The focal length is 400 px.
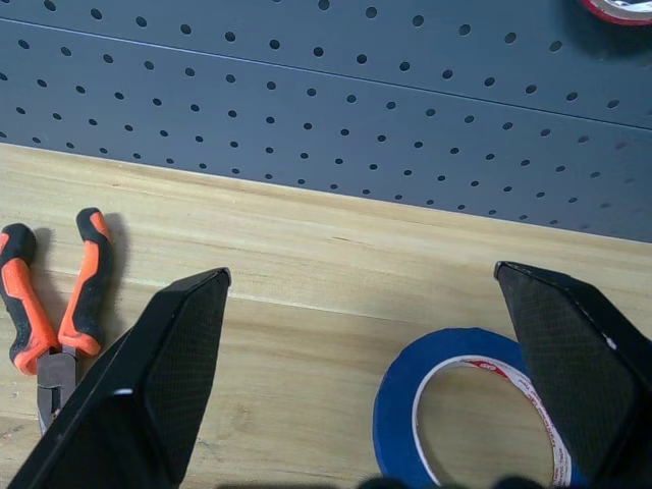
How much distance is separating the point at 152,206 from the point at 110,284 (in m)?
0.06

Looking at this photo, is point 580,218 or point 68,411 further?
point 580,218

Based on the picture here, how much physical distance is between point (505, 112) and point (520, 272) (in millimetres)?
166

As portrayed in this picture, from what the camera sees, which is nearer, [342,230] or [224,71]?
[224,71]

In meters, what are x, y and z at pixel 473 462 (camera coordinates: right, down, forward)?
(0.074, 0.106, 0.194)

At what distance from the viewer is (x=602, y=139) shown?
233mm

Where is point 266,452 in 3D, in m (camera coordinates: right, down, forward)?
(-0.026, 0.098, 0.187)

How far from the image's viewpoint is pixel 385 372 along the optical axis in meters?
0.21

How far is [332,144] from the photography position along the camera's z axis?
25.3 centimetres

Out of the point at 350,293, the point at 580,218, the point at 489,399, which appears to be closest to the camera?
the point at 489,399

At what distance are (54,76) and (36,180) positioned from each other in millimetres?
73

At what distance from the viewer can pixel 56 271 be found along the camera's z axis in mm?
226

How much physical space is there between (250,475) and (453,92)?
0.718 ft

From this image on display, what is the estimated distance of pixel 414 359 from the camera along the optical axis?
21.1cm

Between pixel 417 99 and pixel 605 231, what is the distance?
188mm

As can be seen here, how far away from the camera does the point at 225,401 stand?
198mm

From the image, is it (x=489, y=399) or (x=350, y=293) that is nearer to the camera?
(x=489, y=399)

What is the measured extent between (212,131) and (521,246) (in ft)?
0.74

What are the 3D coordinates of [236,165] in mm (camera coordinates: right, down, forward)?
(-58, -54, 276)

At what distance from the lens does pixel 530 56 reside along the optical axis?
0.660ft

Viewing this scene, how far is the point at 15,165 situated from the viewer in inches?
10.65

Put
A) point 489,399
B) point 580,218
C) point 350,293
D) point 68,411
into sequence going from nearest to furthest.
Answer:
point 68,411 < point 489,399 < point 350,293 < point 580,218

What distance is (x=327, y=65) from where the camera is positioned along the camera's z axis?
0.21 m
